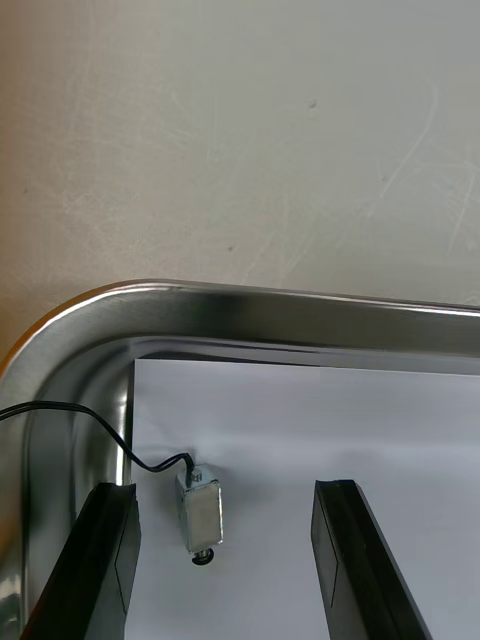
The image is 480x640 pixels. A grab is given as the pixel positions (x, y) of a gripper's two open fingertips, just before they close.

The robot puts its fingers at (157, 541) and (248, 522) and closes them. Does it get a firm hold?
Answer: Yes

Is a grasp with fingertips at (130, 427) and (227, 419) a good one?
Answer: No

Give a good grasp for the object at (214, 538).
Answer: [[141, 516], [255, 510]]

